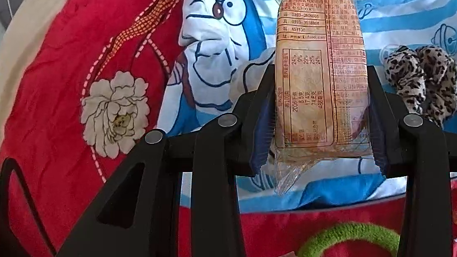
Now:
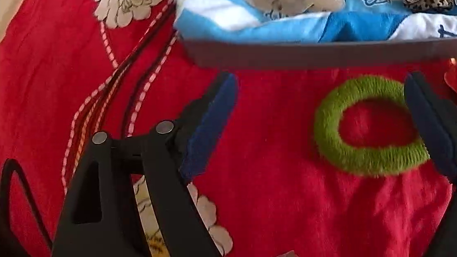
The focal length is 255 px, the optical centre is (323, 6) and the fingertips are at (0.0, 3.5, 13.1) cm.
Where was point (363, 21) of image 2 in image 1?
[339, 191]
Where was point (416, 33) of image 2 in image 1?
[395, 190]
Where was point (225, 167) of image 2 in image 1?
out of view
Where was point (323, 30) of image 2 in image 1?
[299, 201]
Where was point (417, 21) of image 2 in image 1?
[397, 182]
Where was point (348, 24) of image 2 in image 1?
[323, 196]
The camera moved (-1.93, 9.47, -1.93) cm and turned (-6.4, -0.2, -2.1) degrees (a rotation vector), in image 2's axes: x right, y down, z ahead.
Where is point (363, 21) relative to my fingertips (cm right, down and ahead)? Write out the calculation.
Same point in image 1: (339, 191)
Lens distortion: too large to triangulate
Depth ≈ 16.5 cm
Right of the camera = (x - centre x) * depth / focal length = (363 - 323) * 16.5 / 255 = 2.6 cm
Down from the camera = (y - centre y) * depth / focal length = (21 - 6) * 16.5 / 255 = 1.0 cm
From the fingertips = (right, down, depth) - fingertips = (2.6, 1.0, 16.5) - (0.0, 3.5, 13.1) = (2.6, -2.5, 3.4) cm
Between the fingers? no
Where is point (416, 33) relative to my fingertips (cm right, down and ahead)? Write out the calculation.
Same point in image 1: (395, 190)
Lens distortion: too large to triangulate
Depth ≈ 17.0 cm
Right of the camera ≈ 6.5 cm
Down from the camera ≈ 1.9 cm
From the fingertips = (right, down, depth) - fingertips = (6.5, 1.9, 17.0) - (0.0, 3.5, 13.1) = (6.5, -1.6, 3.9) cm
Between the fingers? no
